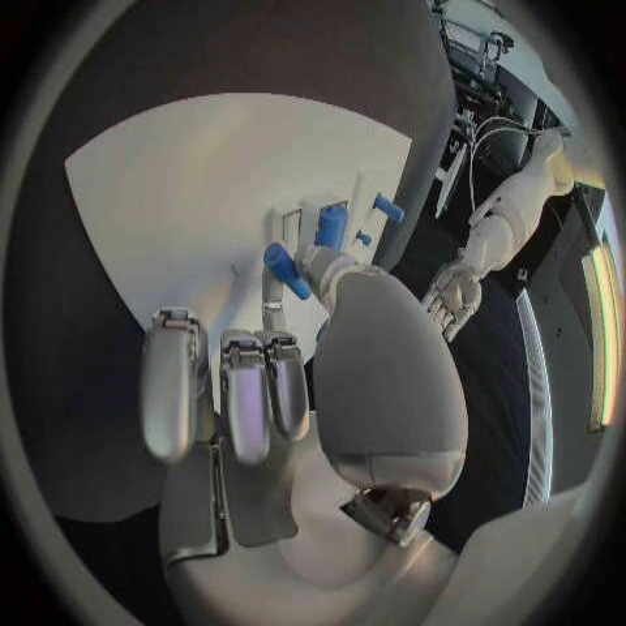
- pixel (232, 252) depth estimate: 0.117 m
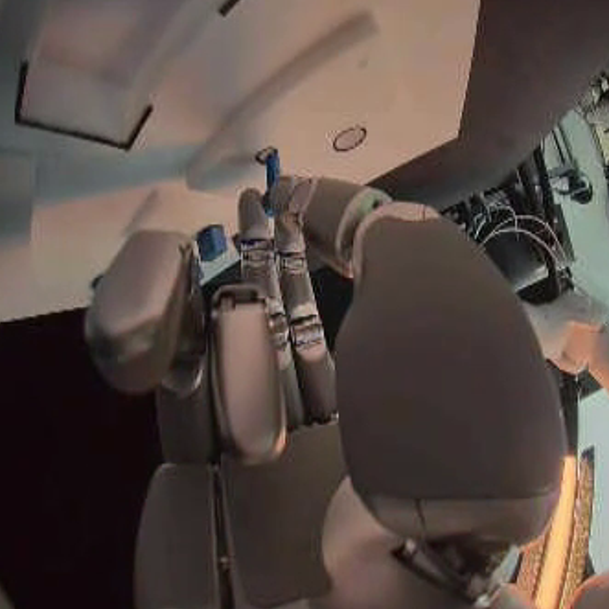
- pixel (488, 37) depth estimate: 0.075 m
